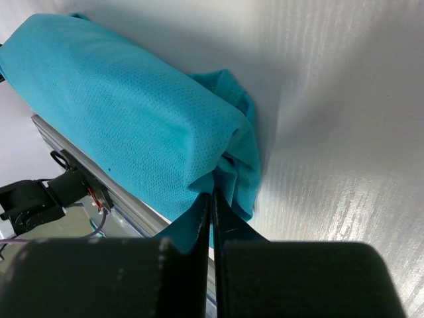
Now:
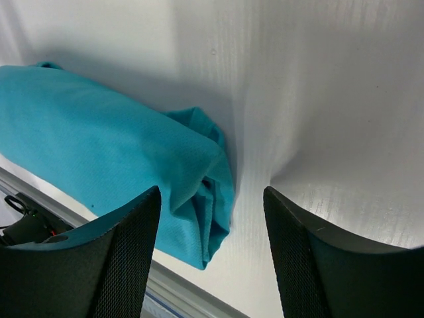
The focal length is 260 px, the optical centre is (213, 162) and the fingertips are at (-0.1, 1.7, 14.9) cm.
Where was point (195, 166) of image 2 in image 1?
[212, 136]
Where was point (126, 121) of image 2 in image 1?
[139, 78]
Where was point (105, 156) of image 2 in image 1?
[120, 115]
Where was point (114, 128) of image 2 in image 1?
[126, 84]
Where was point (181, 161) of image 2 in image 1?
[196, 129]
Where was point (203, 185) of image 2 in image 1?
[226, 161]
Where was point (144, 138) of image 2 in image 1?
[157, 99]
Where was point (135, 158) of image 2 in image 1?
[150, 120]
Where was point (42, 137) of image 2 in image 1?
[58, 91]
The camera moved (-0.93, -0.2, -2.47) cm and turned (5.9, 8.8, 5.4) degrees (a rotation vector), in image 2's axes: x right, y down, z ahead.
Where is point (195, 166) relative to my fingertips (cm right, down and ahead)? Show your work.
In image 1: (212, 136)
Lens distortion: small
Without the rotation = (212, 136) rotated by (-5.9, -8.8, -5.4) degrees = (171, 165)
Disparity in x = 171 - 195 = -24 px
Pixels from centre = 171 - 213 = -42 px
Depth = (focal length * move right - pixels from centre * move ahead) / disparity = (260 * (-0.93) - (-42) * (-2.47)) / (-24) = (-241.8 - 103.74) / (-24) = -345.54 / (-24) = 14.4 cm
Right of the camera = (x - centre x) * depth / focal length = (195 - 213) * 14.4 / 260 = -1.0 cm
Down from the camera = (y - centre y) * depth / focal length = (166 - 162) * 14.4 / 260 = 0.2 cm
From the fingertips = (right, down, depth) - fingertips = (-1.0, 0.2, 14.4) - (-0.1, 1.7, 14.9) = (-0.9, -1.5, -0.5) cm
Between the fingers? maybe
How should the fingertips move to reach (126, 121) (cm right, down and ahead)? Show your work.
In image 1: (139, 78)
Lens distortion: small
Without the rotation = (139, 78) rotated by (-5.9, -8.8, -5.4) degrees = (89, 112)
Disparity in x = 89 - 126 = -37 px
Pixels from centre = 89 - 213 = -124 px
Depth = (focal length * move right - pixels from centre * move ahead) / disparity = (260 * (-0.93) - (-124) * (-2.47)) / (-37) = (-241.8 - 306.28) / (-37) = -548.08 / (-37) = 14.8 cm
Right of the camera = (x - centre x) * depth / focal length = (126 - 213) * 14.8 / 260 = -5.0 cm
Down from the camera = (y - centre y) * depth / focal length = (121 - 162) * 14.8 / 260 = -2.3 cm
From the fingertips = (right, down, depth) - fingertips = (-5.0, -2.3, 14.8) - (-0.1, 1.7, 14.9) = (-4.9, -4.0, -0.1) cm
Between the fingers? no
